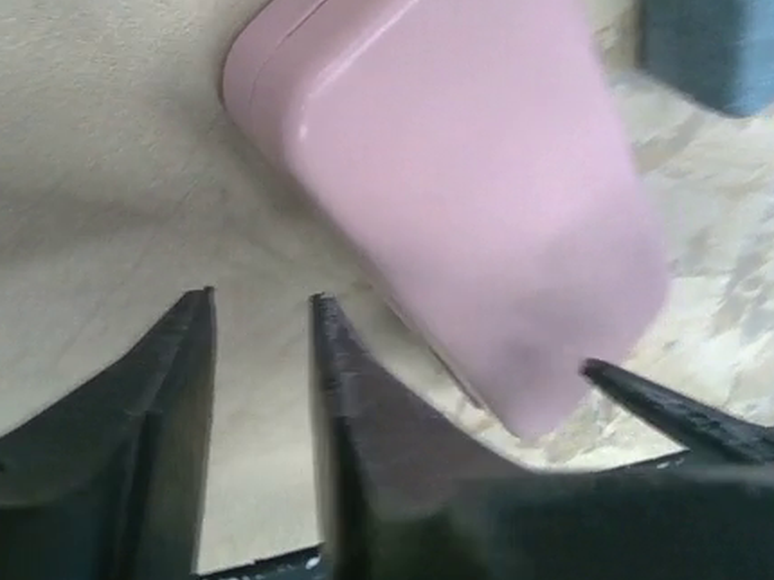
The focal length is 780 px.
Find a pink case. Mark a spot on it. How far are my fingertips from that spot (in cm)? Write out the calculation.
Where the fingertips would meet: at (260, 307), depth ~ 14.8 cm
Pink case: at (420, 96), depth ~ 14.7 cm
Forward = object depth - fingertip depth = 14.7 - 14.8 = -0.1 cm
Right of the fingertips ~ 3.0 cm
Down from the fingertips ~ -4.0 cm
Distance = sqrt(forward**2 + right**2 + down**2) = sqrt((-0.1)**2 + 3.0**2 + (-4.0)**2) = 5.0 cm
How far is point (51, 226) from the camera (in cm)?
15.5
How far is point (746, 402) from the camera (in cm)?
41.7
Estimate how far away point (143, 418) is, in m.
0.087
